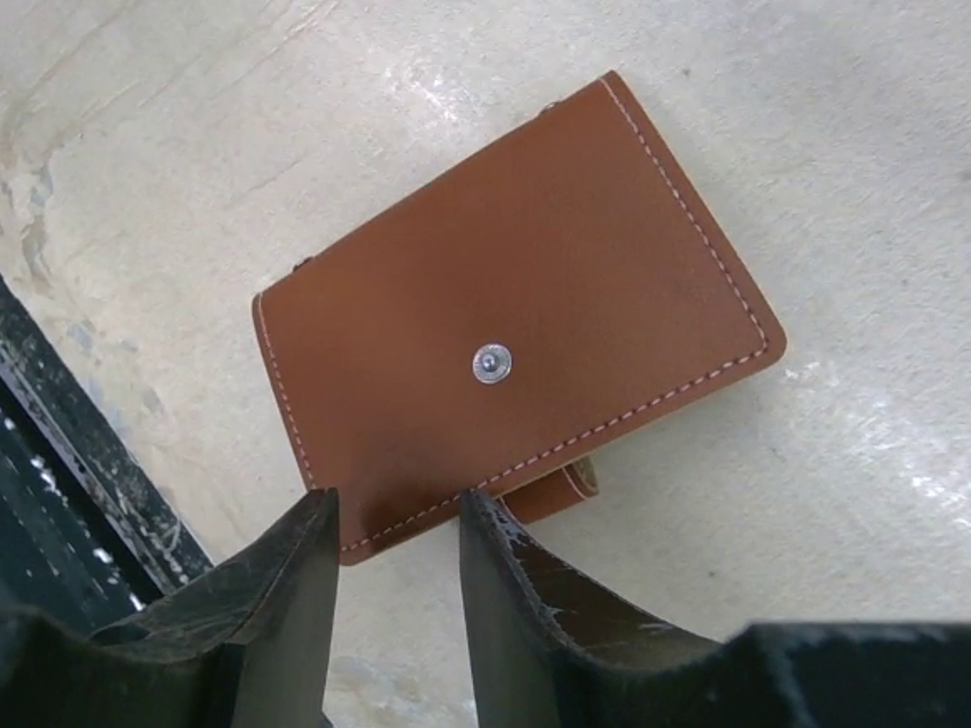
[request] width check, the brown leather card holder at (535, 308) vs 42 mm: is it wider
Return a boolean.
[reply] true
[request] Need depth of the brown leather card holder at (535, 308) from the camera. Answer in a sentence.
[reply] The brown leather card holder at (535, 308) lies at roughly 0.148 m from the camera.
